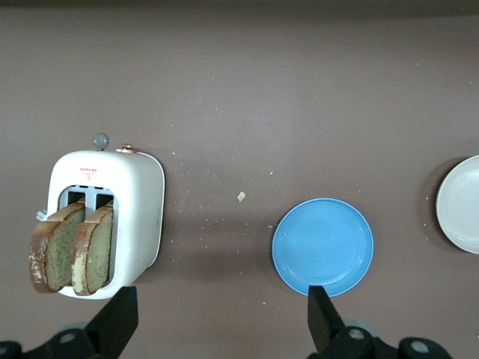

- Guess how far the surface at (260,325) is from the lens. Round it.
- ~60 centimetres
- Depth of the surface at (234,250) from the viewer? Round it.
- ~59 centimetres
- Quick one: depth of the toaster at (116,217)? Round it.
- ~42 centimetres
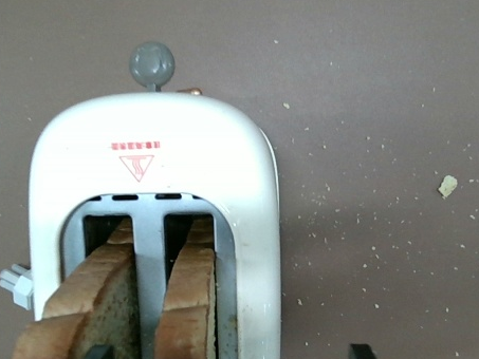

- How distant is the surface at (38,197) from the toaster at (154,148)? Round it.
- ~6 centimetres
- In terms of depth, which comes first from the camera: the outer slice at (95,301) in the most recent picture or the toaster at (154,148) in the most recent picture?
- The outer slice
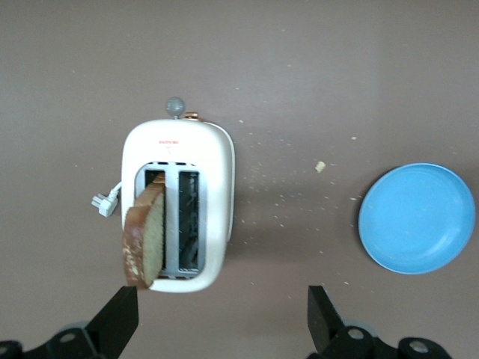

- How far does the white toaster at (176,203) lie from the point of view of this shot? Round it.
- ~36 centimetres
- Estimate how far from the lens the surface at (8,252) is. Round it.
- ~54 centimetres
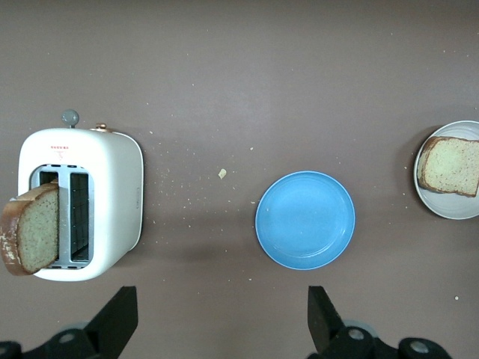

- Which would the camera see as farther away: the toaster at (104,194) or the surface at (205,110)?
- The surface at (205,110)
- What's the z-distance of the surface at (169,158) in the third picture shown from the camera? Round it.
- ~35 centimetres
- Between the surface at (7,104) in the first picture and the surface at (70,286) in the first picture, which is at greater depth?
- The surface at (7,104) in the first picture
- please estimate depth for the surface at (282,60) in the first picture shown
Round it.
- ~56 centimetres
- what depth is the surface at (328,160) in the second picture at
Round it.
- ~36 centimetres
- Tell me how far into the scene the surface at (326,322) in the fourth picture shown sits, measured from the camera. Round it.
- ~11 centimetres
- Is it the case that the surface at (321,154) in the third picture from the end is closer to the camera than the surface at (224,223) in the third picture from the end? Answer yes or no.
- No
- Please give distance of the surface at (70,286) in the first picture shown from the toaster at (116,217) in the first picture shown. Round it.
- ~12 centimetres
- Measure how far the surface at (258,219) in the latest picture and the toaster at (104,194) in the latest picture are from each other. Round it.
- ~29 centimetres
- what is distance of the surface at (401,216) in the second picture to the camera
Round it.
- ~36 centimetres
